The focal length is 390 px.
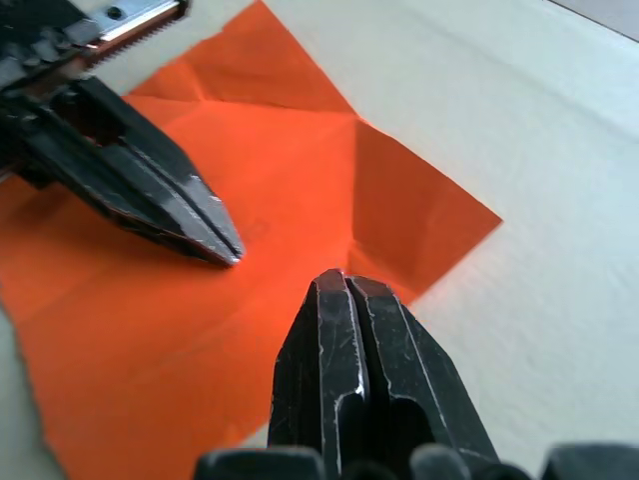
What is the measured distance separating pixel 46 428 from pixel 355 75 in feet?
0.58

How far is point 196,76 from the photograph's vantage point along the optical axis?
0.17m

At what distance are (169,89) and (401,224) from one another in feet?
0.39

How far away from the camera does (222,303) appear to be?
0.13 meters

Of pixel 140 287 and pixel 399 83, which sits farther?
pixel 399 83

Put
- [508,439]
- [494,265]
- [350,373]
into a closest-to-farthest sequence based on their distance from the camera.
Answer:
[350,373], [508,439], [494,265]

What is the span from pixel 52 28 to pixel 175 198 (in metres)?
0.06

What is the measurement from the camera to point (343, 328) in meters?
0.07

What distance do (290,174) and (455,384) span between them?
0.10m

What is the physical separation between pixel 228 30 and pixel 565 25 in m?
0.17

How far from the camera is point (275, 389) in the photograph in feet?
0.22

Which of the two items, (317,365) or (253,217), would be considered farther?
(253,217)

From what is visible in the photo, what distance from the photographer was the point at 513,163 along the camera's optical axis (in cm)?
15.9

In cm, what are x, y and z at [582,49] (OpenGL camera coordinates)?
(12.7, 9.0, -18.6)

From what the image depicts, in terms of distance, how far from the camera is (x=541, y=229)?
146mm

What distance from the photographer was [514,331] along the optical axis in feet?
0.42

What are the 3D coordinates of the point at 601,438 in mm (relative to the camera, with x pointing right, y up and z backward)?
(85, -61, -116)

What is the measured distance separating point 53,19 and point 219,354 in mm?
113

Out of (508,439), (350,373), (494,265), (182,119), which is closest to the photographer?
(350,373)

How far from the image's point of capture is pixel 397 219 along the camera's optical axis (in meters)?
0.14

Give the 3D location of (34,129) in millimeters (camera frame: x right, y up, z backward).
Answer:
(-92, 35, -124)

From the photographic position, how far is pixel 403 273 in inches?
5.13
